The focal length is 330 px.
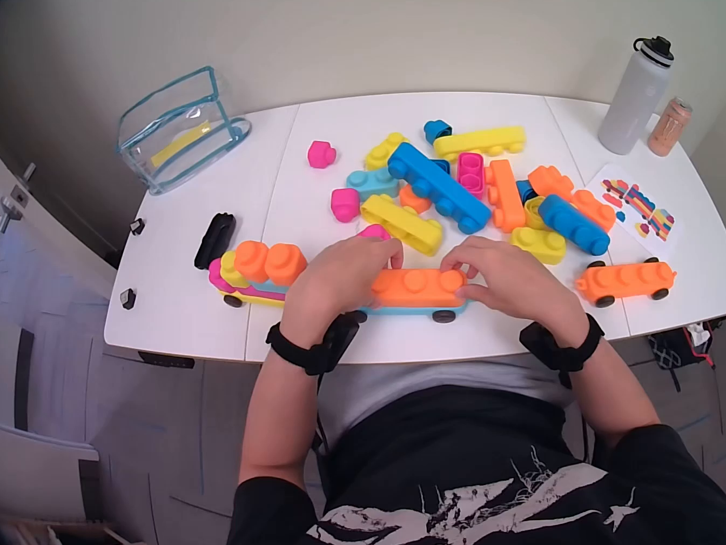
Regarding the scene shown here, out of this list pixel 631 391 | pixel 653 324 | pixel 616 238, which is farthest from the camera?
pixel 616 238

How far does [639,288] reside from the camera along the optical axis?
38.3cm

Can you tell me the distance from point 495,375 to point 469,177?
0.320m

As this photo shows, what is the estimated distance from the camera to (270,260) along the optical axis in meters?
0.383

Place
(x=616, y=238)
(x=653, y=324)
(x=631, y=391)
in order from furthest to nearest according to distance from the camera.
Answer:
(x=616, y=238)
(x=653, y=324)
(x=631, y=391)

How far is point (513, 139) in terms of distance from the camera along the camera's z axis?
54.8cm

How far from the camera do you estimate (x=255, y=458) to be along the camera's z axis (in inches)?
13.31

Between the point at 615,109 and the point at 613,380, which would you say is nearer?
the point at 613,380

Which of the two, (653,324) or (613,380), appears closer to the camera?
(613,380)

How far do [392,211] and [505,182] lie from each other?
0.190 meters

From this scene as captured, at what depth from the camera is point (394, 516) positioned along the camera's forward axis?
24.7cm

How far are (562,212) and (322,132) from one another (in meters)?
0.508

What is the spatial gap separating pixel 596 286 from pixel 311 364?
40.6 centimetres

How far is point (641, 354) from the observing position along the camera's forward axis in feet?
3.137

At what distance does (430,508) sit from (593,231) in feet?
1.423

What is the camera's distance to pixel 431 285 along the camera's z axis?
40.6 centimetres

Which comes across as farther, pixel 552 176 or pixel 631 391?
pixel 552 176

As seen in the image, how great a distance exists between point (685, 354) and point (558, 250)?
1.045 meters

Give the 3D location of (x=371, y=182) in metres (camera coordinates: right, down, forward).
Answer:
(0.011, -0.150, 0.540)

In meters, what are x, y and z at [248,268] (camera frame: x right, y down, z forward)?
(-0.143, -0.004, 0.394)

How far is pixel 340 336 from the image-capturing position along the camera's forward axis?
1.206 feet

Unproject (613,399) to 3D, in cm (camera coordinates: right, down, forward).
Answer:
(27.6, 15.2, 27.7)

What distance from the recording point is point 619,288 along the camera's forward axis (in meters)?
0.389
